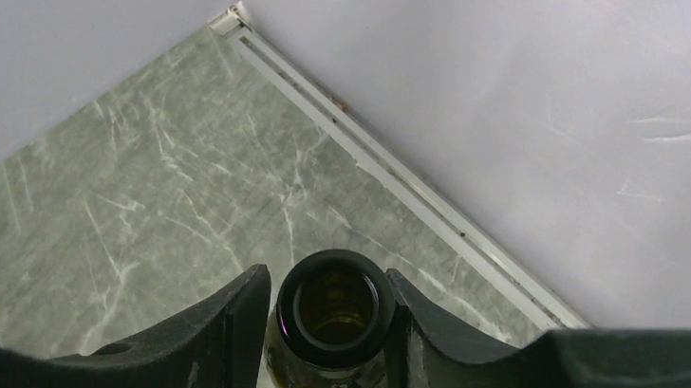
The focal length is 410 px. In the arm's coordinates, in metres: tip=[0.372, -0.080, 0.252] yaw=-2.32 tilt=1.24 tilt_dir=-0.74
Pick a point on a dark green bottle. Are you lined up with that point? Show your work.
Dark green bottle: at (328, 323)
Spot straight below the gripper: (324, 277)
Offset right in the picture: about 0.002 m
Offset up in the picture: about -0.018 m
Picture right, in the arm's axes = (cos(yaw), sin(yaw)) = (cos(-2.32), sin(-2.32)) = (-0.681, -0.732)
Picture up, in the arm's axes = (-sin(yaw), cos(yaw)) = (0.732, -0.681)
Move = offset right * picture right + offset up * picture up = 0.002 * (-0.681, -0.732) + (-0.018) * (0.732, -0.681) = (-0.015, 0.011) m
New position = tip + move = (0.372, -0.080) + (-0.015, 0.011) = (0.357, -0.069) m
Distance to move = sqrt((-0.015)^2 + 0.011^2) = 0.019 m
Lined up (within 0.02 m)? 0.019 < 0.02, so yes
